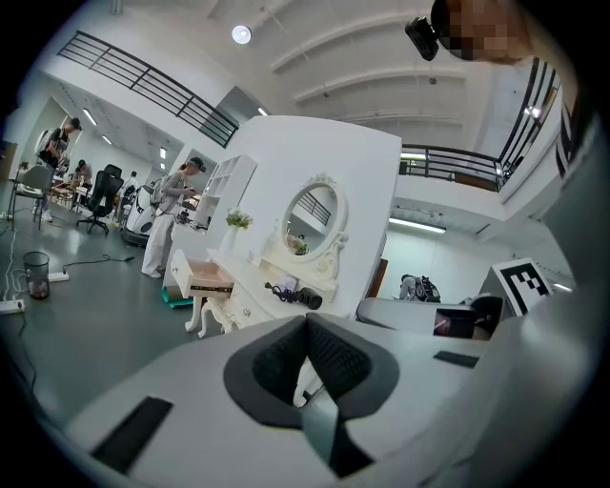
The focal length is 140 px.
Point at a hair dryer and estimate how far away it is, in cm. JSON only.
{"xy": [307, 299], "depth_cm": 60.5}
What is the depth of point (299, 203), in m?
1.17
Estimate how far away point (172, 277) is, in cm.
130.1
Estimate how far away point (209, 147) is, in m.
2.82
